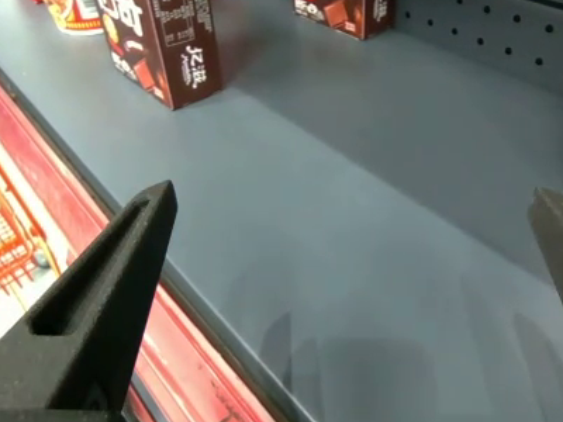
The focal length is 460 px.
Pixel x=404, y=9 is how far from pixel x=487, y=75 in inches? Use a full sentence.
The straight-line distance between pixel x=487, y=75 and pixel x=404, y=9 is 4.5 inches.

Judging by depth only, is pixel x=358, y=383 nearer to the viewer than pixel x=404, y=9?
Yes.

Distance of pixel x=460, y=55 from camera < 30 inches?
Yes.

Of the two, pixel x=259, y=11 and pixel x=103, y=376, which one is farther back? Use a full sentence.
Seen from the camera, of pixel x=259, y=11 and pixel x=103, y=376 the further one is pixel x=259, y=11.

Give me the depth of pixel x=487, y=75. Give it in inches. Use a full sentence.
In this image, the depth of pixel x=487, y=75 is roughly 12.5 inches.

